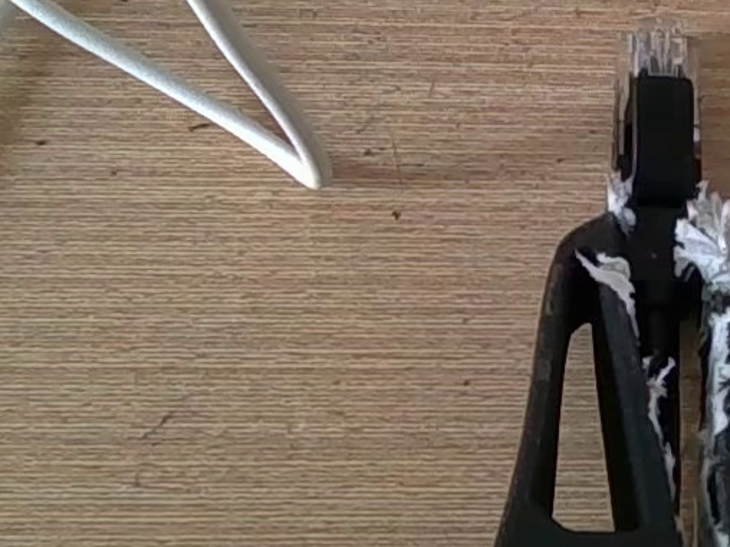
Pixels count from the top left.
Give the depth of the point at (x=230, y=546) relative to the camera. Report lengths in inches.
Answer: 4.7 in
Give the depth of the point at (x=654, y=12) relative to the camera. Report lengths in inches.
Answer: 5.4 in
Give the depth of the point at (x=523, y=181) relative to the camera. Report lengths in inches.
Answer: 5.2 in
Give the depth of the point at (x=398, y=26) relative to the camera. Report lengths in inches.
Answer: 5.6 in
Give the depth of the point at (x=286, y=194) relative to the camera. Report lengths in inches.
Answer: 5.3 in
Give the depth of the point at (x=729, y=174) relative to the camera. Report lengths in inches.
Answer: 5.0 in
